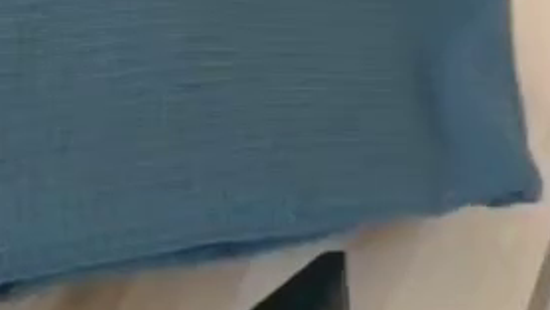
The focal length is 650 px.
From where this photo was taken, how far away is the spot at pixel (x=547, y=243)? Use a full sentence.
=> From the lens, the spot at pixel (x=547, y=243) is about 212 millimeters away.
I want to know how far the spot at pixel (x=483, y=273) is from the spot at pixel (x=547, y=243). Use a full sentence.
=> A straight line from the spot at pixel (x=483, y=273) to the spot at pixel (x=547, y=243) would be 27 millimeters long.
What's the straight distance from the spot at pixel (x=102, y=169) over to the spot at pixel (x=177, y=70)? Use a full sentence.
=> Going straight from the spot at pixel (x=102, y=169) to the spot at pixel (x=177, y=70) covers 35 millimeters.
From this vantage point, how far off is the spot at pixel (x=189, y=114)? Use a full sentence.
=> The depth of the spot at pixel (x=189, y=114) is 194 millimeters.
